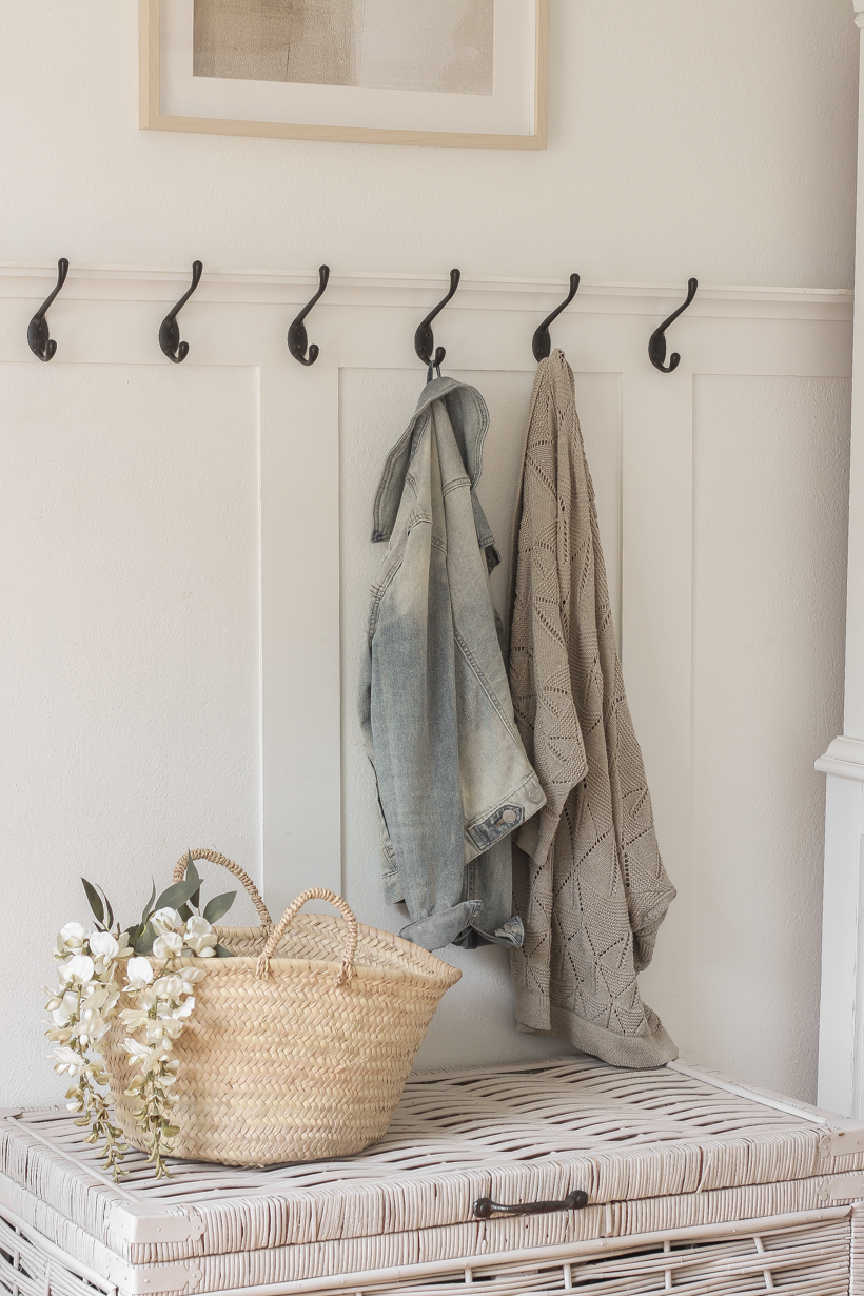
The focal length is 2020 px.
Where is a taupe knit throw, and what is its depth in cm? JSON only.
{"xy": [577, 761], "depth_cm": 223.0}
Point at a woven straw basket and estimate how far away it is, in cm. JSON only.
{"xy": [292, 1037], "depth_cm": 195.7}
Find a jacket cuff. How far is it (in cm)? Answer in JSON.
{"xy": [442, 925], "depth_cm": 219.8}
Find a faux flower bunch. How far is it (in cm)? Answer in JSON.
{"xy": [149, 1012], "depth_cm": 192.1}
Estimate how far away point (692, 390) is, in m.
2.42
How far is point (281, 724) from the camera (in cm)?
228.6
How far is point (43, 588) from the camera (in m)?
2.21
